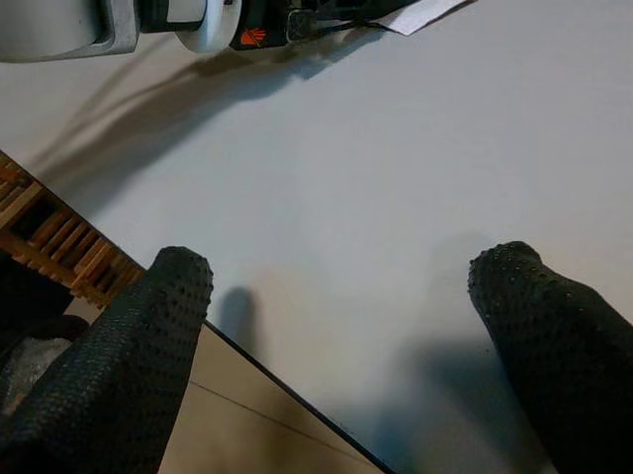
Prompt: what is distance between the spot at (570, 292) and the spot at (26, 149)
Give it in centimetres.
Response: 26.6

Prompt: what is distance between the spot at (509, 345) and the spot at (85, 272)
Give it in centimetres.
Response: 90.3

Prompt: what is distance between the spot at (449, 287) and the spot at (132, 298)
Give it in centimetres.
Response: 7.7

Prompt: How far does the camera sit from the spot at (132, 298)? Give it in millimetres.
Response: 71

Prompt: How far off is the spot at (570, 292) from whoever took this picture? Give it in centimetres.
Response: 7.0

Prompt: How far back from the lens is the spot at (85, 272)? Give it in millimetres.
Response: 823

